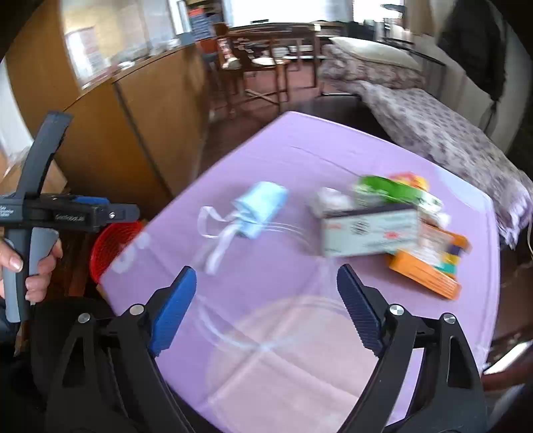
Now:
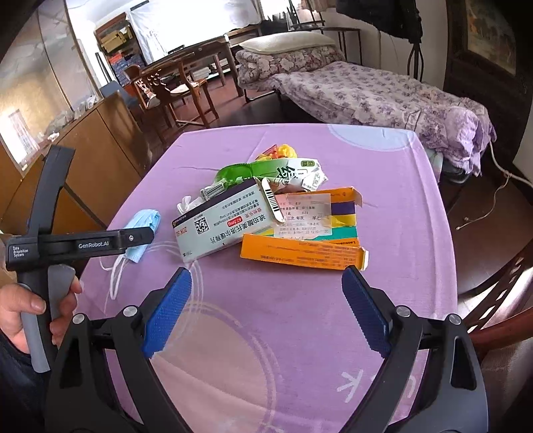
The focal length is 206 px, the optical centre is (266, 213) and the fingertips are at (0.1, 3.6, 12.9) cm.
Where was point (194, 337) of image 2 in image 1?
[323, 334]
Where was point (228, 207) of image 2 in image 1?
[388, 220]
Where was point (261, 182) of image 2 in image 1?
[417, 209]
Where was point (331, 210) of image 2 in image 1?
[448, 249]
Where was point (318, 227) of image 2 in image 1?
[436, 259]
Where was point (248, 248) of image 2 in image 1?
[401, 264]
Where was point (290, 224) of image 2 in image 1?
[421, 250]
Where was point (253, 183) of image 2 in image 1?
[412, 207]
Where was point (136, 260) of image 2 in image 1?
[253, 236]
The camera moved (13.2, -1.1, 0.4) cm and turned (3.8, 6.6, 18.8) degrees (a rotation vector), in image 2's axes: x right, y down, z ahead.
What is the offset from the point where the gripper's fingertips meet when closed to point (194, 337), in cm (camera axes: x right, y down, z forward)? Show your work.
Match in image 1: (323, 334)
Lens distortion: too large to triangulate
Estimated depth: about 15.3 cm
Right of the camera: about -6.5 cm
Down from the camera: about 11.2 cm
From the fingertips = (right, down, depth) - fingertips = (-6.5, 11.2, 15.3) - (0.1, 3.6, 12.9) = (-6.6, 7.6, 2.4) cm
Between the fingers? no
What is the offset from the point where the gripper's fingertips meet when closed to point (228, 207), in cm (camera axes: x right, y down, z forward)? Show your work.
Match in image 1: (388, 220)
Lens distortion: too large to triangulate
Estimated depth: about 18.1 cm
Right of the camera = (x - centre x) * depth / focal length = (228 - 266) * 18.1 / 206 = -3.3 cm
Down from the camera = (y - centre y) * depth / focal length = (207 - 213) * 18.1 / 206 = -0.5 cm
From the fingertips = (right, down, depth) - fingertips = (-3.3, -0.5, 18.1) - (0.1, 3.6, 12.9) = (-3.4, -4.1, 5.2) cm
Between the fingers? no
